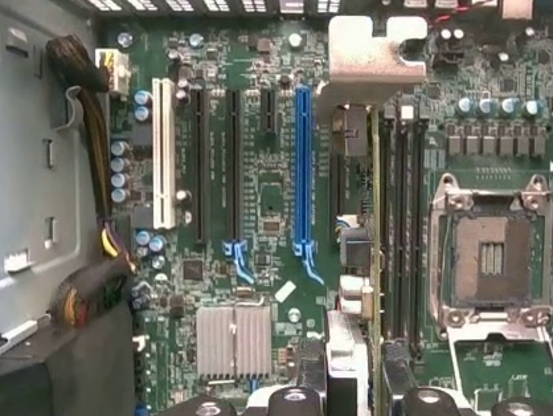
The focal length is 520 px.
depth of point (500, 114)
30.3cm
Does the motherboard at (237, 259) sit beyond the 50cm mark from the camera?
no
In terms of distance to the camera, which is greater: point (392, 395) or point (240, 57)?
point (240, 57)
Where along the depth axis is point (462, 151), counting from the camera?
30.6cm
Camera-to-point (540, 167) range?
30.5cm
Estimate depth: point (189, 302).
32.3cm
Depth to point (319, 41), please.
30.7cm
